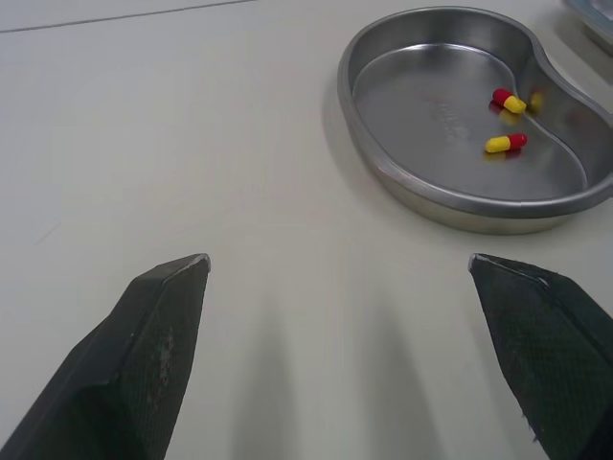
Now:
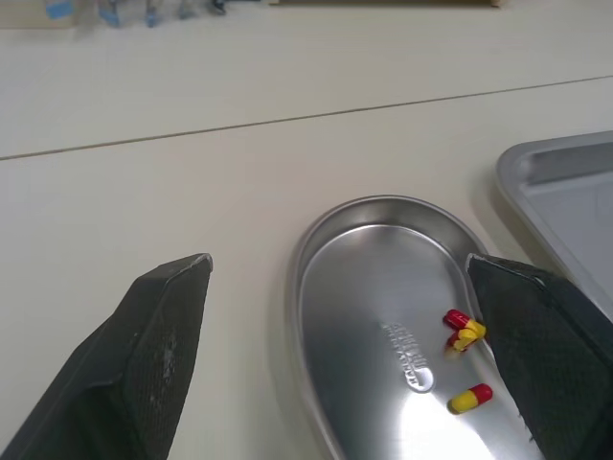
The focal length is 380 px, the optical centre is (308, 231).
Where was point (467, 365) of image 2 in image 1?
[508, 129]
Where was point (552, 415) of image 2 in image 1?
on the gripper
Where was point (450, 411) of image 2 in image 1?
[486, 155]
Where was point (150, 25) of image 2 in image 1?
out of view
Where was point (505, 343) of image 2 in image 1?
on the gripper
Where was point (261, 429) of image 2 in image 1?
[313, 154]
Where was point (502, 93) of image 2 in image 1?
out of view
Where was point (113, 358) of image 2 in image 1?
on the gripper
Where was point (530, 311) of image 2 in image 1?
on the gripper
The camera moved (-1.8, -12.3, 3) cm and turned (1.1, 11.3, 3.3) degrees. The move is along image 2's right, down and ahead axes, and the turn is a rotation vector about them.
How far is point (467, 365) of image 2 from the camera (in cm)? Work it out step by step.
Same point in image 1: (508, 129)
Lens distortion: small
Corrected for the turn = (508, 129) rotated by (-1.1, -11.3, -3.3) degrees = (414, 136)
Shift in y = 136 - 365 = -229 px
Pixels from centre = 136 - 231 = -95 px
Depth = (focal length · move down - pixels from centre · move ahead) / shift = (380 · (-12.3) - (-95) · 3) / (-229) = (-4674 - (-285)) / (-229) = -4389 / (-229) = 19.2 cm
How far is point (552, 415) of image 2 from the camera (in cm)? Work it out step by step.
Same point in image 1: it moves with the camera, so can't triangulate
Depth by eye ≈ 6.9 cm
